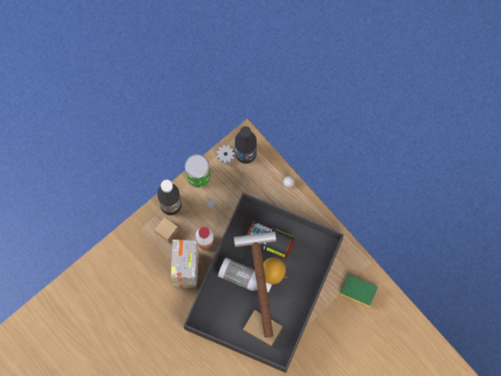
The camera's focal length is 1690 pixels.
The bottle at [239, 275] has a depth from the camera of 4.57 metres.
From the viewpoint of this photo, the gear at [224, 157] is 4.69 metres away.
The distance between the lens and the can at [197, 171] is 4.58 metres.
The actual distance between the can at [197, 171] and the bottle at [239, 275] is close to 0.30 metres.
